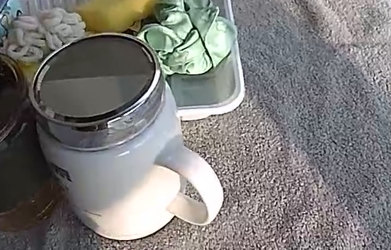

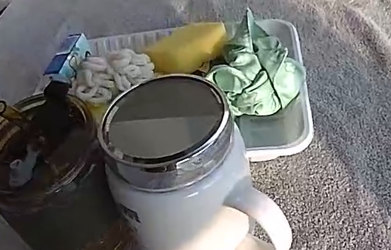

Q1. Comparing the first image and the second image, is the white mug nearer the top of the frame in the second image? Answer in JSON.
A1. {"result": "no"}

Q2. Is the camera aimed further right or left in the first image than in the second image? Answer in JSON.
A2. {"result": "right"}

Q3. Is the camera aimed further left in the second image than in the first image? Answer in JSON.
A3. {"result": "yes"}

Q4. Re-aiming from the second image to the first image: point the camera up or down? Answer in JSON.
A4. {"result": "down"}

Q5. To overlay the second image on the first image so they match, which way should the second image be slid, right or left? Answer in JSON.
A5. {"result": "left"}

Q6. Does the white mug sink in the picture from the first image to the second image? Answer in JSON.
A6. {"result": "yes"}

